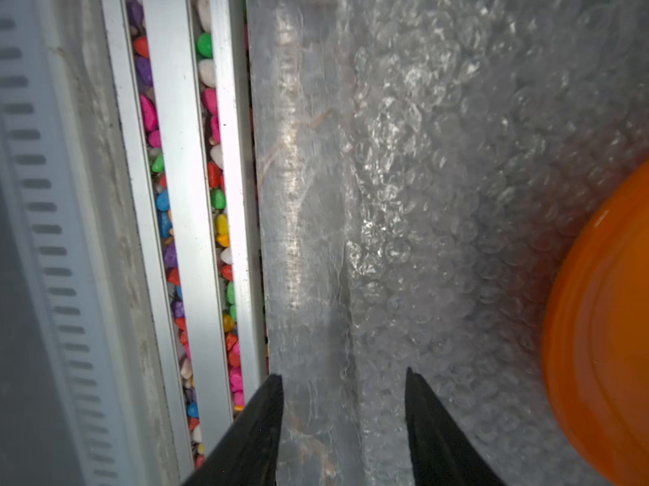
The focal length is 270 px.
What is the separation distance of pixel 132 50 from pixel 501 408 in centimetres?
22.3

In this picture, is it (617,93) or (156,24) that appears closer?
(617,93)

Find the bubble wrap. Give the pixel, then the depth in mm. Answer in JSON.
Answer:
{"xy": [412, 188], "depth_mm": 109}

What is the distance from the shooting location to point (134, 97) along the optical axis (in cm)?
12.4

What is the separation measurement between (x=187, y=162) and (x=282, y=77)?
56mm

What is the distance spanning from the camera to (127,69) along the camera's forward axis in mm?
122

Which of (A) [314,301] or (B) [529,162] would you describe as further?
(A) [314,301]

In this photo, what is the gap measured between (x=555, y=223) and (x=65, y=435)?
29.2cm

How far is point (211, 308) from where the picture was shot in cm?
14.2

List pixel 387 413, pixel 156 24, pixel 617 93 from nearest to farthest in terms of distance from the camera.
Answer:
1. pixel 617 93
2. pixel 156 24
3. pixel 387 413

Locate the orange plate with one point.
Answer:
(643, 319)

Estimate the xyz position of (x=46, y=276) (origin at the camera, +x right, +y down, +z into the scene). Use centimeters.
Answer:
(-15.0, 1.7, 15.5)

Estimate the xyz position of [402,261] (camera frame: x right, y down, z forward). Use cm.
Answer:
(3.4, 0.7, 11.7)

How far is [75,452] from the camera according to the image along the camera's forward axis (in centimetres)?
18.4

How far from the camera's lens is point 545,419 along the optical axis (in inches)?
4.80

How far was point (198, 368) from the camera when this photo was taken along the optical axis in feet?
0.503

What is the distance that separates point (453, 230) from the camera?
11.0 cm

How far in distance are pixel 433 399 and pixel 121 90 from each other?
16.8 cm

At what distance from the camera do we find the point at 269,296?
0.133 metres
